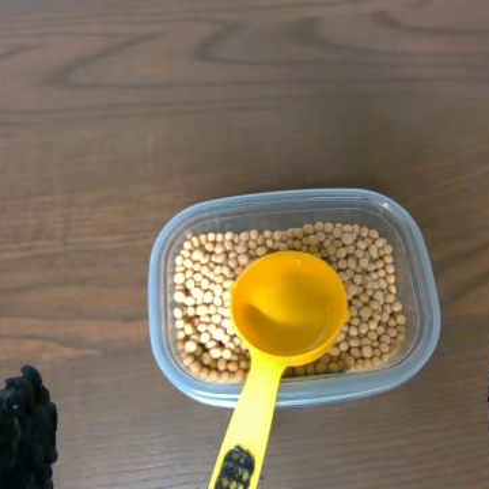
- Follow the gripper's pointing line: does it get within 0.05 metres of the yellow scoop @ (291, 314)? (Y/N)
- N.
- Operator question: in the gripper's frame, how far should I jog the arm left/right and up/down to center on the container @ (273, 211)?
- Right 0.010 metres, then down 0.025 metres.
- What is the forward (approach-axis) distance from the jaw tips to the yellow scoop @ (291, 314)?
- 0.141 metres.
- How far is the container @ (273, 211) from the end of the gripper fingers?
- 0.185 metres.
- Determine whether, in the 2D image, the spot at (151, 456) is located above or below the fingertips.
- Below.
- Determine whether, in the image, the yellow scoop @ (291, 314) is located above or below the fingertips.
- Above.
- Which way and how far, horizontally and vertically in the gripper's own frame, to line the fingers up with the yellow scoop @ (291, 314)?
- Right 0.020 metres, then down 0.072 metres.
